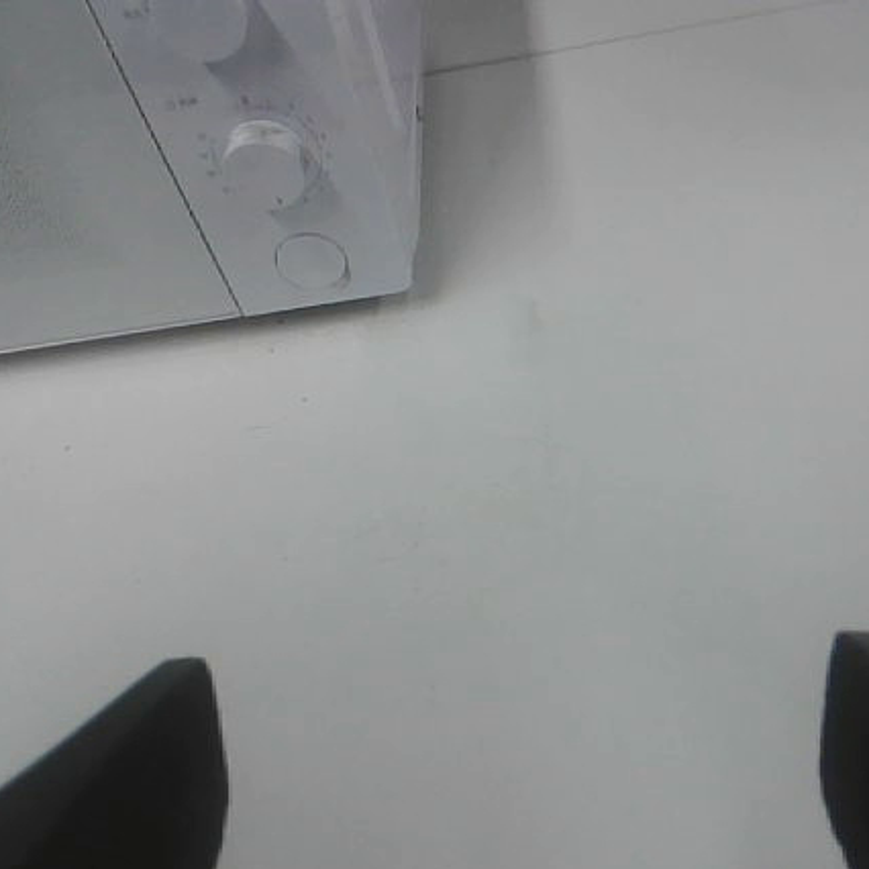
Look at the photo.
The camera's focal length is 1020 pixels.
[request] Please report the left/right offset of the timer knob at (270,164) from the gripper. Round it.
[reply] Roughly 9 cm to the left for the timer knob at (270,164).
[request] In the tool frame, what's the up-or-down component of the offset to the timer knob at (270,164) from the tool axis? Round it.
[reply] Shift 3 cm up to line up.
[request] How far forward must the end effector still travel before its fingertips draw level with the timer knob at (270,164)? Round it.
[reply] That'd be 36 cm.
